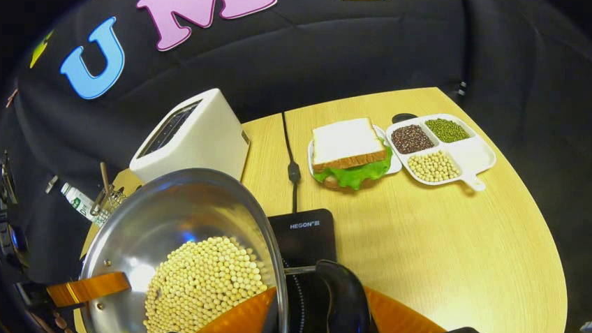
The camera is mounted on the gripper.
**Question:** From the camera's viewpoint, is the sandwich plate seen at [350, 153] closer in than the black induction cooktop seen at [305, 228]?
**Answer:** no

**Question:** please estimate depth for the white toaster seen at [193, 137]
**Answer:** Depth: 29.7 centimetres.

**Question:** Now find how far the steel pot seen at [168, 220] is from the sandwich plate seen at [350, 153].
**Answer:** Just about 24.9 centimetres.

**Question:** Depth ordering question: the spot at [467, 142] in front of the spot at [234, 64] relative to the camera?
**Answer:** yes

